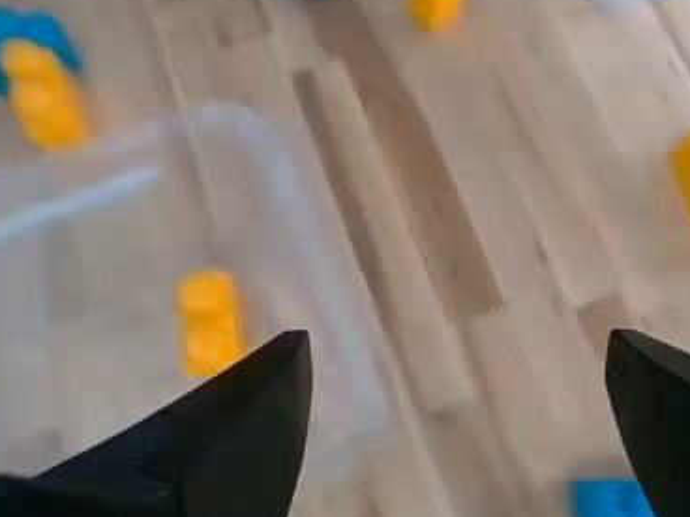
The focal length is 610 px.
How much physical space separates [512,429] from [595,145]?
0.746 ft

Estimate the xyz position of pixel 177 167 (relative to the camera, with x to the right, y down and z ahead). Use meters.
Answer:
(-0.123, -0.068, 0.466)

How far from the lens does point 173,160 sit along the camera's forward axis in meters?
0.47

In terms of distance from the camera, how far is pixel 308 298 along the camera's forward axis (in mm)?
434

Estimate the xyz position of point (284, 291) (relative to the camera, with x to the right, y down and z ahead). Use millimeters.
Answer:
(-41, 23, 436)

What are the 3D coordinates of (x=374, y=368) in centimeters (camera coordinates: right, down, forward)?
(2.1, 7.5, 41.9)

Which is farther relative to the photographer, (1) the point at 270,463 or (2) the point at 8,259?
(2) the point at 8,259

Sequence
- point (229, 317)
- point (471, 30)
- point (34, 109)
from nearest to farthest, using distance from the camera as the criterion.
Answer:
point (229, 317)
point (34, 109)
point (471, 30)

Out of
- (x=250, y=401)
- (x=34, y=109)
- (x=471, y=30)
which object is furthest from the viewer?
(x=471, y=30)

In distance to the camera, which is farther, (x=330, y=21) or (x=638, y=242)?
(x=330, y=21)

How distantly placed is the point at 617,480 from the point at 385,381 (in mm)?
159

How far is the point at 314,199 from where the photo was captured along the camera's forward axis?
17.92 inches

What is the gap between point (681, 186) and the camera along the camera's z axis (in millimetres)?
442

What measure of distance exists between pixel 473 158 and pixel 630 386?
383 mm

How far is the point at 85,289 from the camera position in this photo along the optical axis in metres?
0.44

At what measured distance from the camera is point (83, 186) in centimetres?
46.5

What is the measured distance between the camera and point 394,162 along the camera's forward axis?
46.1cm

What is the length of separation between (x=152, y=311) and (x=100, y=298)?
38 millimetres

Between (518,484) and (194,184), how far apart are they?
1.019 ft

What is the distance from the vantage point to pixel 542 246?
0.44 m

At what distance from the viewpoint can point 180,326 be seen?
0.43 m

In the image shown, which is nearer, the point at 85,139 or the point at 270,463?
the point at 270,463

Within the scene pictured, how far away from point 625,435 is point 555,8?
485 millimetres
